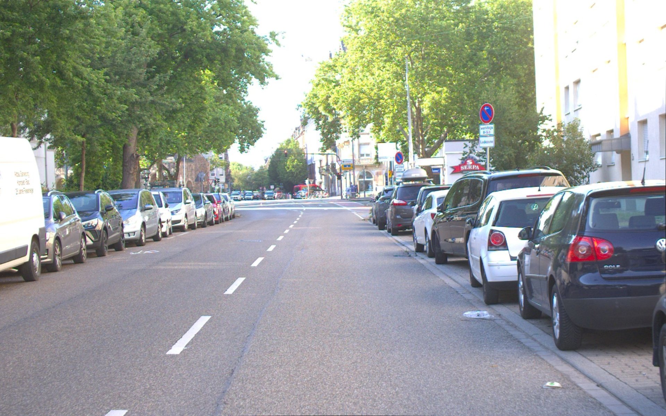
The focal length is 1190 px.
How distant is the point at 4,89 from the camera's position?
36.1m

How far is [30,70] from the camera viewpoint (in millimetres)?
36043

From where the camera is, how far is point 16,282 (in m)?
19.6

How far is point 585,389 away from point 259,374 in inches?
101

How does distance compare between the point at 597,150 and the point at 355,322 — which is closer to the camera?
the point at 355,322

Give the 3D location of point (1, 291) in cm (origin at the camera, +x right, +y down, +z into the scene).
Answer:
(-489, 130, 1766)

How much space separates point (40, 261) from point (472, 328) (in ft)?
32.3

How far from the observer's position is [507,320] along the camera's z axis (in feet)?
43.8

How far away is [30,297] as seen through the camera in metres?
16.1

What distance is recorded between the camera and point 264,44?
2374 inches

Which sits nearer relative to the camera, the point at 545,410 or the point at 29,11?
the point at 545,410

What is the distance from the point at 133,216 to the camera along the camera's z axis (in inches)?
1293

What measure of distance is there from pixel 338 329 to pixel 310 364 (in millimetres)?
2567

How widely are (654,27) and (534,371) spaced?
32.0 metres

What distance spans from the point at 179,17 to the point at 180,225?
18.9 m

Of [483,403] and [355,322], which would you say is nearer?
[483,403]

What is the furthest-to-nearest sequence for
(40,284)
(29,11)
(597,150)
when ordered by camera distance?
(597,150) > (29,11) > (40,284)

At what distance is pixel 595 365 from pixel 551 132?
48227mm

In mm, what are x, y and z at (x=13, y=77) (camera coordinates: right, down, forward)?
(-9732, -3835, 36449)

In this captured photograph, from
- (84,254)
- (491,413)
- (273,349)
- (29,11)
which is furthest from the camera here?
(29,11)

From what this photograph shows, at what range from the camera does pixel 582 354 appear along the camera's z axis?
1044 centimetres

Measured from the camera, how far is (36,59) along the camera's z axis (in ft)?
117

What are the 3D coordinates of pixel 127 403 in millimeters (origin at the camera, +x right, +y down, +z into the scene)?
(-1392, 1362, 8140)
